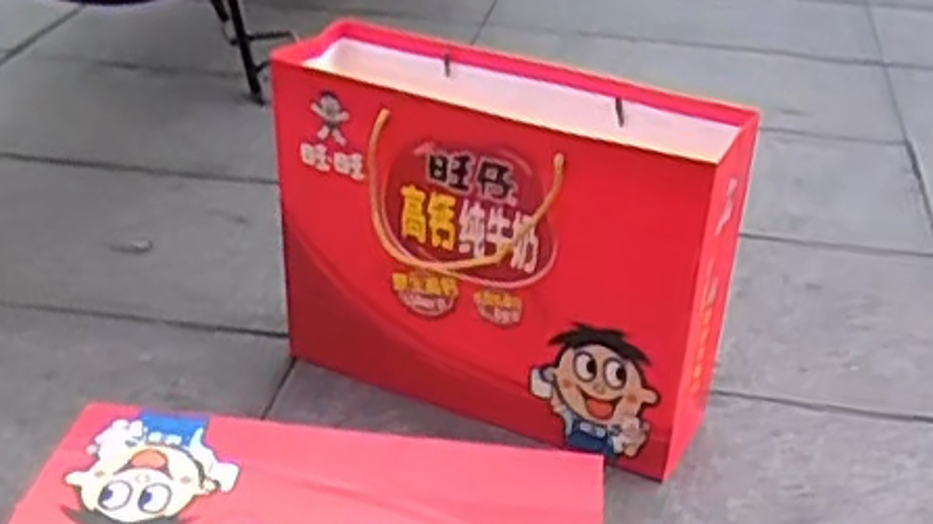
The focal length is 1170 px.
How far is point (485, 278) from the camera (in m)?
0.883
